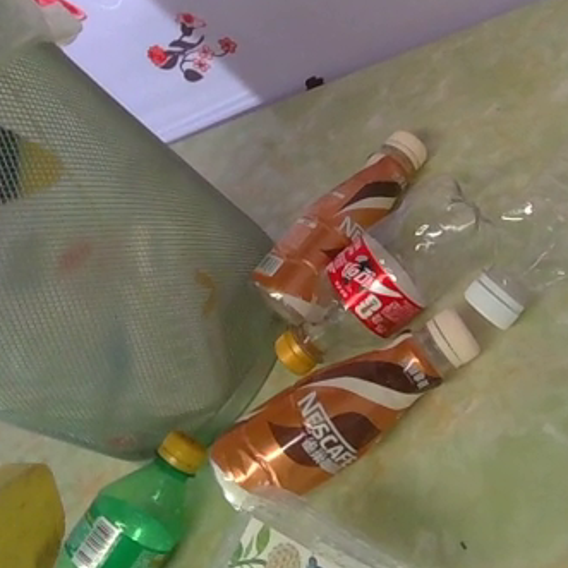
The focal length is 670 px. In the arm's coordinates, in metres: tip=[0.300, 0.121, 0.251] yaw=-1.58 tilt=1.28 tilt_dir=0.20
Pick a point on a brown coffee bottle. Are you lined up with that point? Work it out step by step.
Brown coffee bottle: pixel (338, 416)
Going straight down, the gripper lands: right of the image
Offset right in the image ≈ -0.159 m
Offset up in the image ≈ 0.145 m
Image right, in the arm's axes = (cos(yaw), sin(yaw)) = (cos(-1.58), sin(-1.58)) = (-0.009, -1.000)
Image up, in the arm's axes = (-sin(yaw), cos(yaw)) = (1.000, -0.009)
Move = offset right × image right + offset up × image up = -0.159 × (-0.009, -1.000) + 0.145 × (1.000, -0.009) = (0.146, 0.158) m
Goal = tip + move = (0.300, 0.121) + (0.146, 0.158) = (0.446, 0.279) m
Distance to move = √(0.146² + 0.158²) = 0.215 m
Lined up (within 0.02 m)? 0.215 ≥ 0.02, so no
